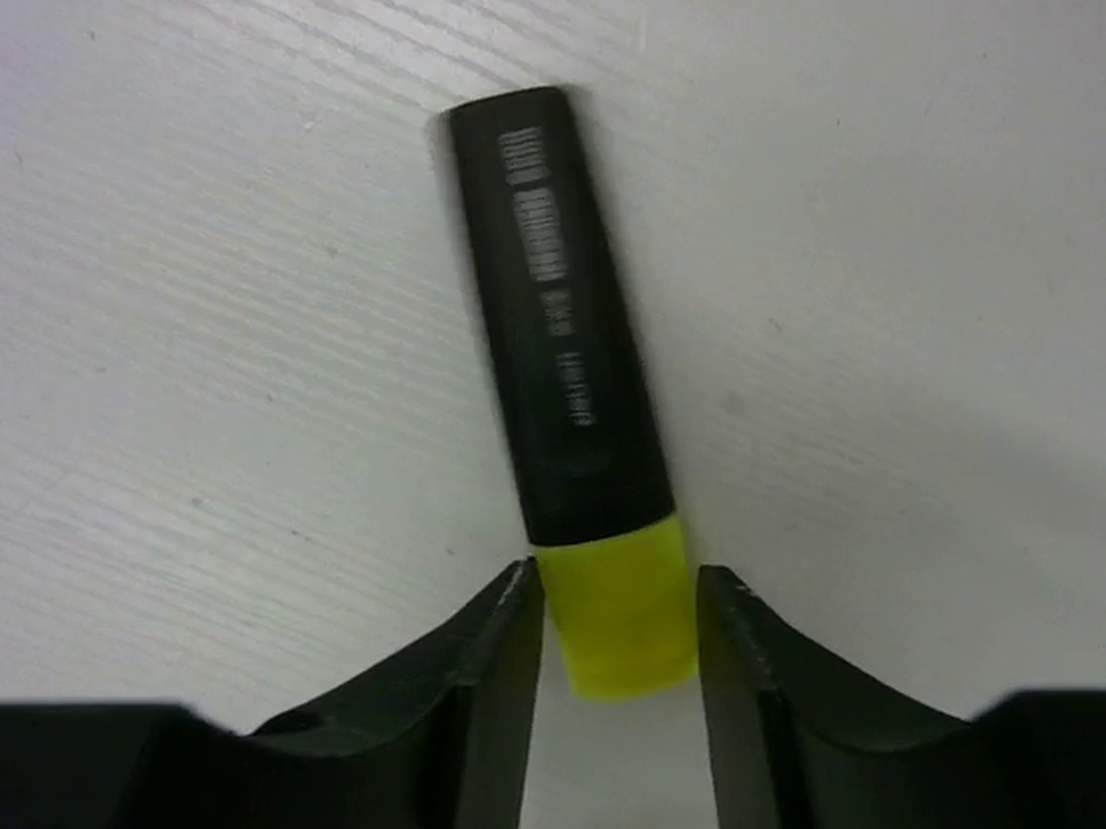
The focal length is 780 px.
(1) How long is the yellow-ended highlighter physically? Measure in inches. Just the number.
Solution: 4.2
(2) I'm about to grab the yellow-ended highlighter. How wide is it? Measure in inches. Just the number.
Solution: 1.0
